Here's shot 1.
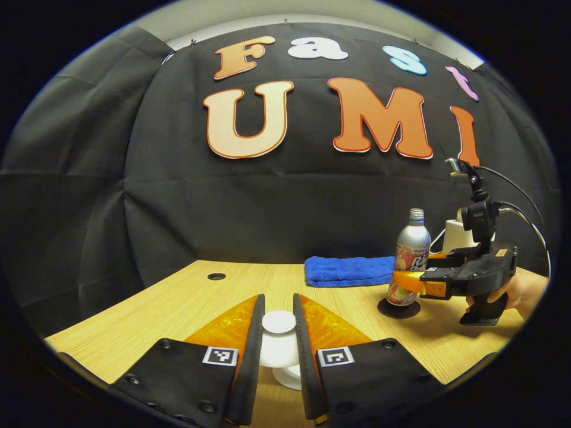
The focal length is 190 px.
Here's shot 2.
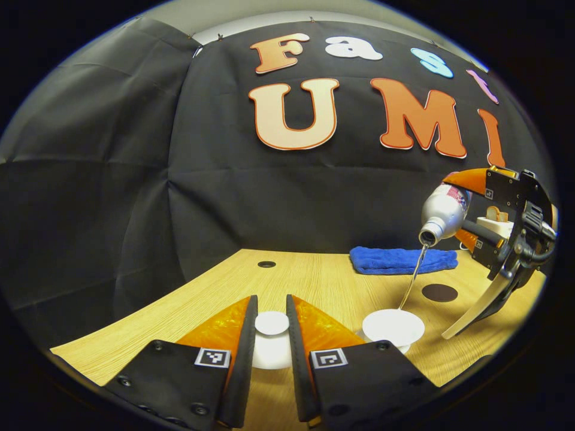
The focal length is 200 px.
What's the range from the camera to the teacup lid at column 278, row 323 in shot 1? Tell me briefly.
Close to 9.9 centimeters.
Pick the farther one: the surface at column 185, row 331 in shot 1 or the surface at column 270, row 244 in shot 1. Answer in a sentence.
I'd go with the surface at column 270, row 244 in shot 1.
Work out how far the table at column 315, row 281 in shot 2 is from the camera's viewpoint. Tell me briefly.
Looks like 45.0 centimeters.
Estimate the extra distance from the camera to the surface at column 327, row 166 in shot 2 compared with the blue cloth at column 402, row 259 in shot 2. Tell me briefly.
About 10.5 centimeters.
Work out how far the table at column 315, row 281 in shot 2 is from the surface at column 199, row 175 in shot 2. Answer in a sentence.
I'd say 56.6 centimeters.
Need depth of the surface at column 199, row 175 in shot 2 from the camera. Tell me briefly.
Depth: 63.8 centimeters.
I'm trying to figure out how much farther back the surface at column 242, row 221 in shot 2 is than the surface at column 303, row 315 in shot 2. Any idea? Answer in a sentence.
The surface at column 242, row 221 in shot 2 sits 57.6 centimeters further back.
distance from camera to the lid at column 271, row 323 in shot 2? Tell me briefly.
Depth: 10.0 centimeters.
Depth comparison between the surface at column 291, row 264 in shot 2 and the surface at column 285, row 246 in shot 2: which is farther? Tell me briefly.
The surface at column 285, row 246 in shot 2, by depth.
